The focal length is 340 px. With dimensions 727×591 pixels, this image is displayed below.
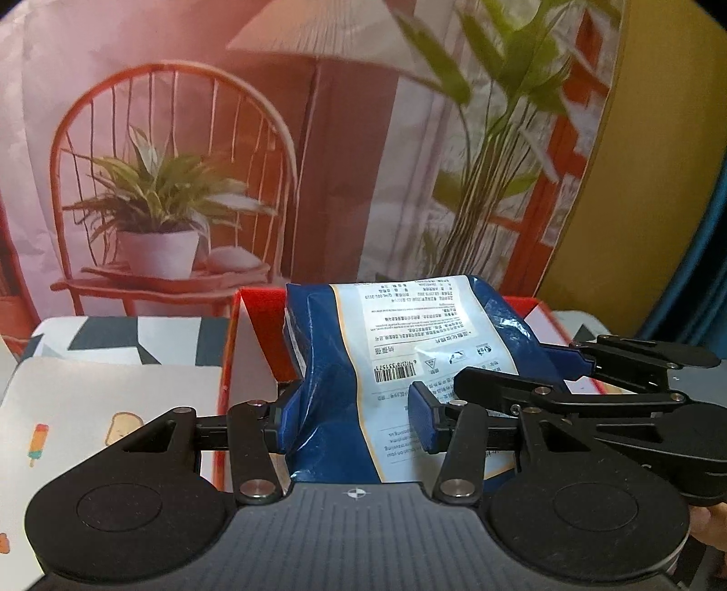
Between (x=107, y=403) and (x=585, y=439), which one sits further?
(x=107, y=403)

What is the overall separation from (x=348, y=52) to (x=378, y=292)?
13.78 inches

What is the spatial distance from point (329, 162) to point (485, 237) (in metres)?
0.296

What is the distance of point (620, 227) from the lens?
0.503m

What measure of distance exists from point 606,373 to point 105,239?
0.620m

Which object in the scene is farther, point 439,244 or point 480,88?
point 439,244

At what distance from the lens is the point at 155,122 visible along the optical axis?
339 millimetres

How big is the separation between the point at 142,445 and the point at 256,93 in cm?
41.9

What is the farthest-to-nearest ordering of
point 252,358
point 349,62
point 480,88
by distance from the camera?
point 480,88
point 349,62
point 252,358

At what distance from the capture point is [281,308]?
0.279 m

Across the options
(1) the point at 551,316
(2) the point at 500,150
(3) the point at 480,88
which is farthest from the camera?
(2) the point at 500,150

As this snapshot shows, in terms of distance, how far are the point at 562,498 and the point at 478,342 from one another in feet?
0.395

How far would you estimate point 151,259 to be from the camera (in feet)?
1.523

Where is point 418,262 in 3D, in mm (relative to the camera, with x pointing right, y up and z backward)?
(105, 76, -574)

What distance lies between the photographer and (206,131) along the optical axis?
0.368m

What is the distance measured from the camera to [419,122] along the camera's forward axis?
41.5 cm

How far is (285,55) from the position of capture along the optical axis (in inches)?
12.84

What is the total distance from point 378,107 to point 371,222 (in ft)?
0.584

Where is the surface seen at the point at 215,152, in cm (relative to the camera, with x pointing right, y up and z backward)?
(-18.9, 20.5, -38.9)

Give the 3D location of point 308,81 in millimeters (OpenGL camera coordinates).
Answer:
(-62, 282, -355)

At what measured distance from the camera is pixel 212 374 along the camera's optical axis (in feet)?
1.129

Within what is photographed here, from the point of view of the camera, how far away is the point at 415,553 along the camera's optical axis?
43 mm

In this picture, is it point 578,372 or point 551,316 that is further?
point 551,316
